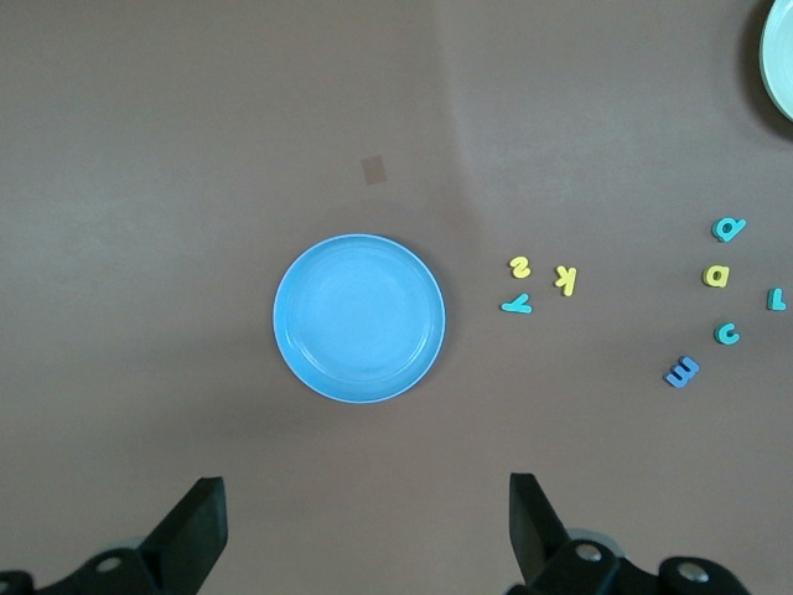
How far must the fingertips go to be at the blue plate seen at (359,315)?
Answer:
0.412 metres
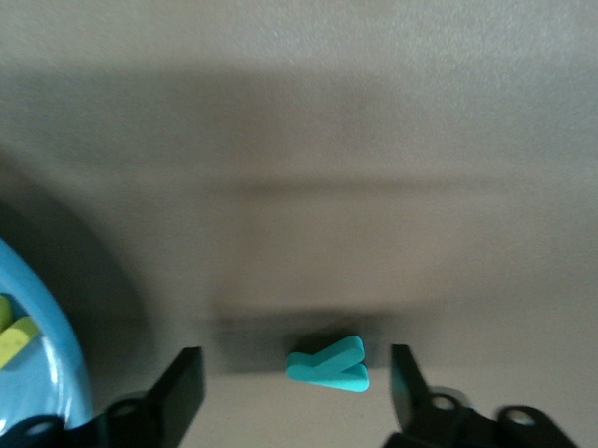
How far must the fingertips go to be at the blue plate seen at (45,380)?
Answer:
0.102 metres
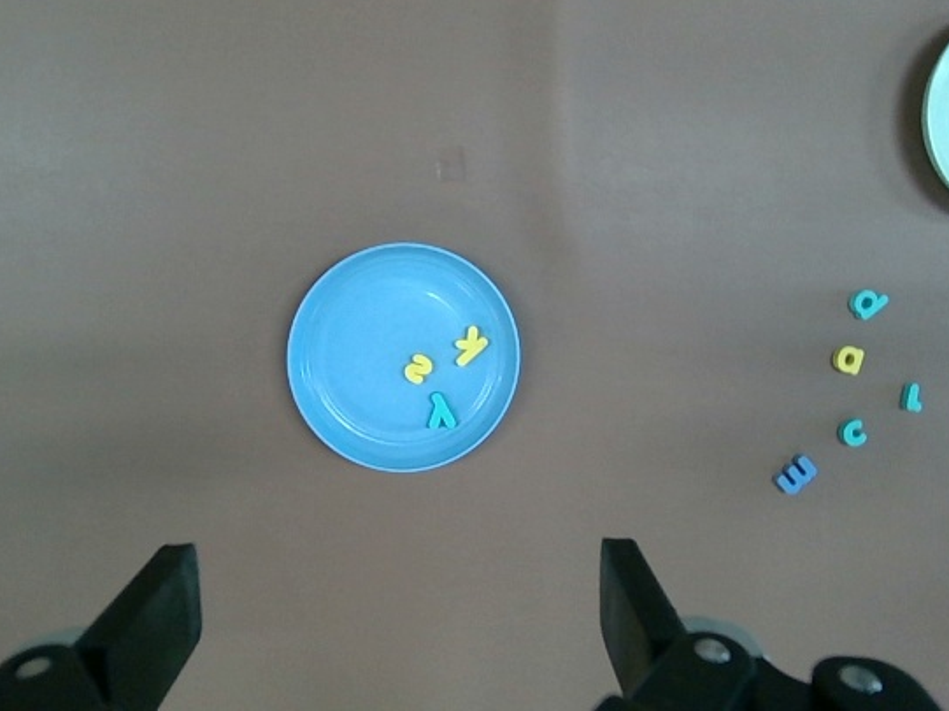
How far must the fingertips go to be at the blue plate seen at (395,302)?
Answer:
0.436 metres
